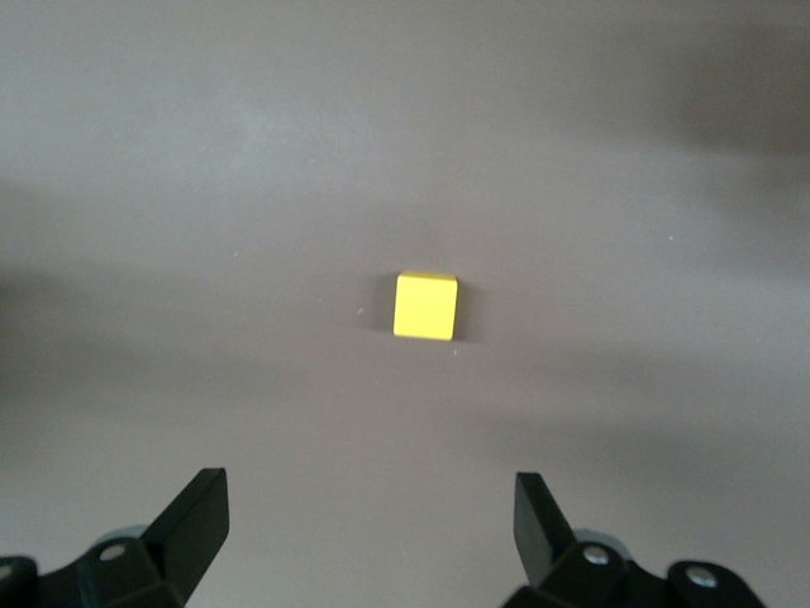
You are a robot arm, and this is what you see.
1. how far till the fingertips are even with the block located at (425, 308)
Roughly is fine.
Close to 25 cm.
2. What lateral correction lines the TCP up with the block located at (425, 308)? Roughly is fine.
I'd say 3 cm right.
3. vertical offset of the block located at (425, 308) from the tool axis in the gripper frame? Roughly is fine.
It's 3 cm up in the gripper's frame.
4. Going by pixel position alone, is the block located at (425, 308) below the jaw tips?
No.
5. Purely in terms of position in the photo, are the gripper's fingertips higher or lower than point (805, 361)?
In the photo, the gripper's fingertips appear lower than point (805, 361).
